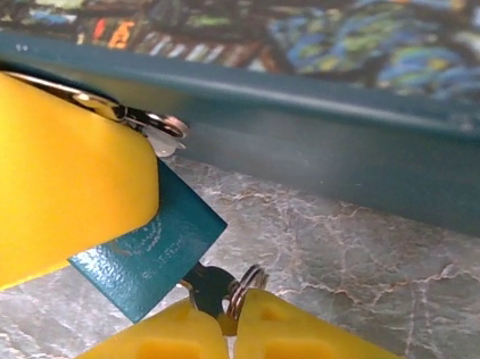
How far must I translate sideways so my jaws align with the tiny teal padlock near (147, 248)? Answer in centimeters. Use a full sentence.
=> Relative to the jaws, the side-to-side position of the tiny teal padlock near (147, 248) is 1.7 centimeters left.
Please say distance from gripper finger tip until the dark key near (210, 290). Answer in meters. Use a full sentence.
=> Measured from the fingertips, the dark key near (210, 290) is 0.010 meters away.
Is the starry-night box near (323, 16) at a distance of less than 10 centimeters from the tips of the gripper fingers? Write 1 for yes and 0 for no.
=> 1
